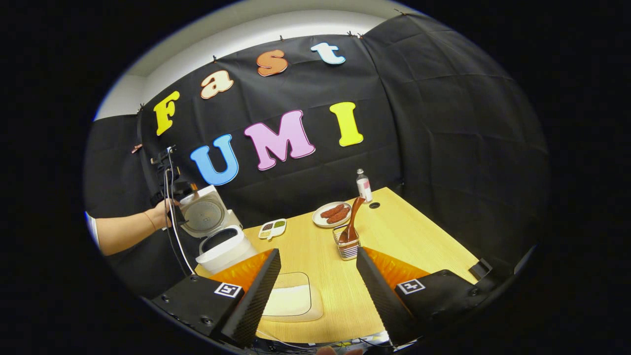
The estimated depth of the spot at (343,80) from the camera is 0.818m.
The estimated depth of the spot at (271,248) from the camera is 0.659m.
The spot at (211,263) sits 0.386m from the camera.
